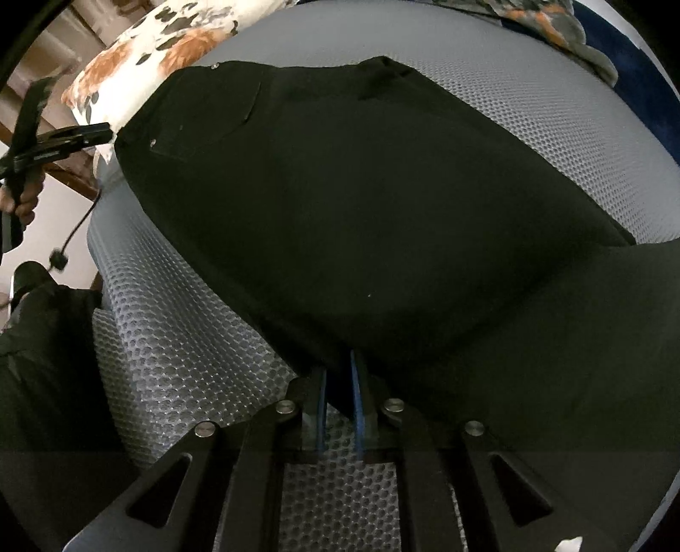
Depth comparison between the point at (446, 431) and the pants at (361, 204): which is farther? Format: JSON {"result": "pants at (361, 204)"}
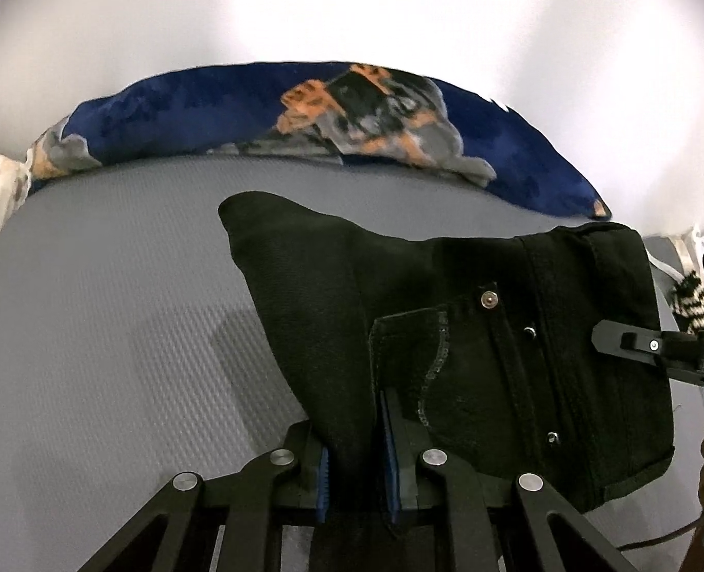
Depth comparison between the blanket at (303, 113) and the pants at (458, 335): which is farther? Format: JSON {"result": "blanket"}
